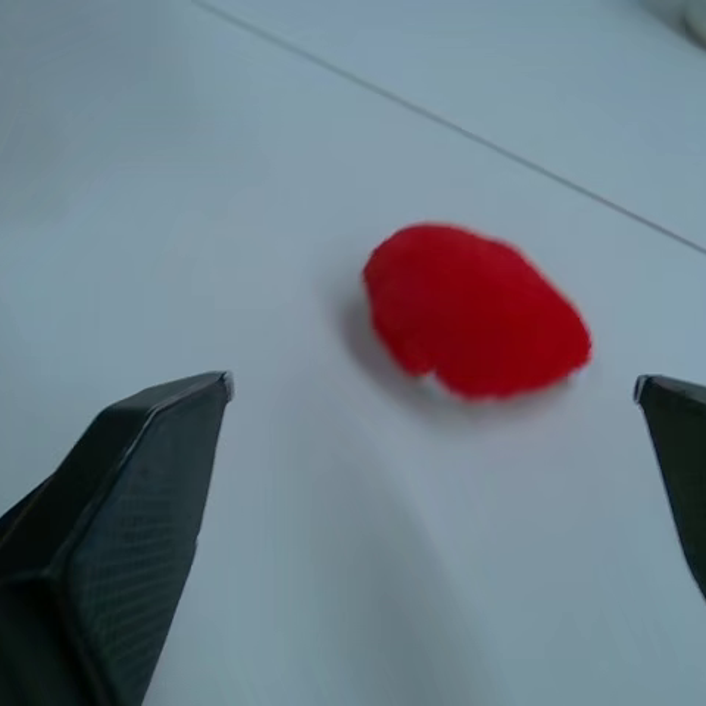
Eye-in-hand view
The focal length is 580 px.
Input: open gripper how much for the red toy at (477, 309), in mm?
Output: 69 mm
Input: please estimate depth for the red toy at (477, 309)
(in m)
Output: 0.178 m
